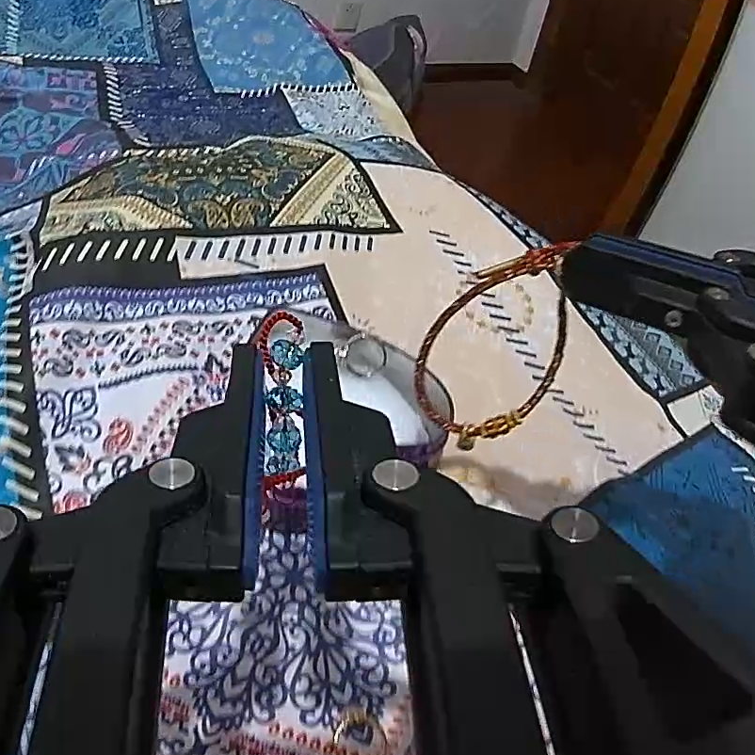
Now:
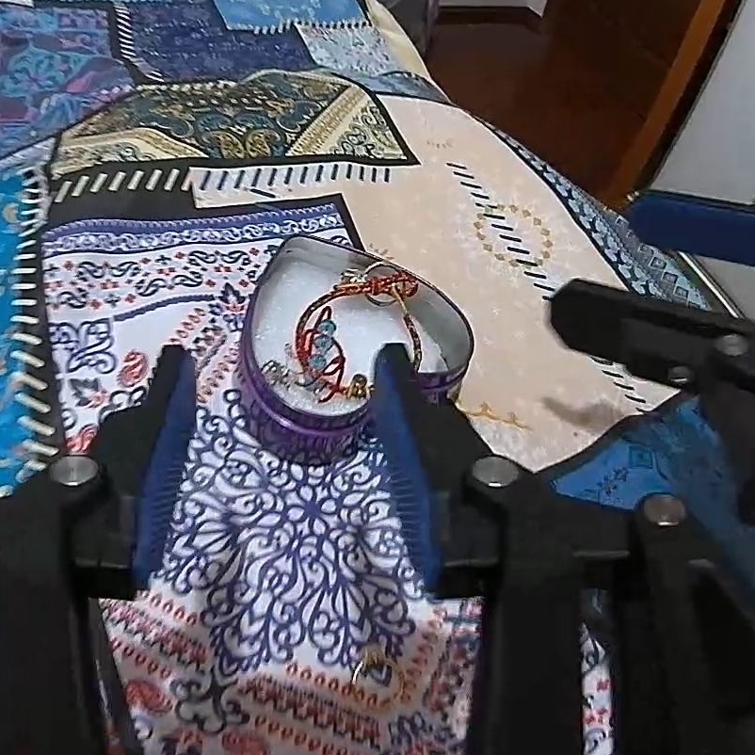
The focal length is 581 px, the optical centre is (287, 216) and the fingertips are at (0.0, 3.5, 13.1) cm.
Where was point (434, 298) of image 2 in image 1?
[414, 369]
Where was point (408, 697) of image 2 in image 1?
out of view
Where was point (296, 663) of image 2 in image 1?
[278, 723]
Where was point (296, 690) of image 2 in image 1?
[278, 749]
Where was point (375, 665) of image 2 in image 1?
[356, 725]
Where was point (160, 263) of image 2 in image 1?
[145, 332]
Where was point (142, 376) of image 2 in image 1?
[126, 444]
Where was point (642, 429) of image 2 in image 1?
[622, 491]
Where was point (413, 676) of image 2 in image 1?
[395, 735]
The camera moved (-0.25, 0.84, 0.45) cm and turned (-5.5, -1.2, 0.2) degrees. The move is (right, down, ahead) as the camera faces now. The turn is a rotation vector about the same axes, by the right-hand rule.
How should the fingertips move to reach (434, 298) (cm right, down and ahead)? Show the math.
In image 1: (414, 369)
Lens distortion: too large to triangulate
Depth by eye ≈ 25.5 cm
Right of the camera ≈ 6.7 cm
Down from the camera ≈ 3.7 cm
Offset = (right, down, depth) − fingertips = (6.7, 3.7, 25.5) − (0.0, 3.5, 13.1) = (6.7, 0.2, 12.4) cm
Is that point where the fingertips would close? no
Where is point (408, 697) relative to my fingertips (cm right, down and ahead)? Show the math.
In image 1: out of view, so can't triangulate
Depth by eye ≈ 14.5 cm
Right of the camera ≈ 4.2 cm
Down from the camera ≈ 16.6 cm
Offset = (right, down, depth) − fingertips = (4.2, 16.6, 14.5) − (0.0, 3.5, 13.1) = (4.2, 13.1, 1.4) cm
Is that point where the fingertips would close? no
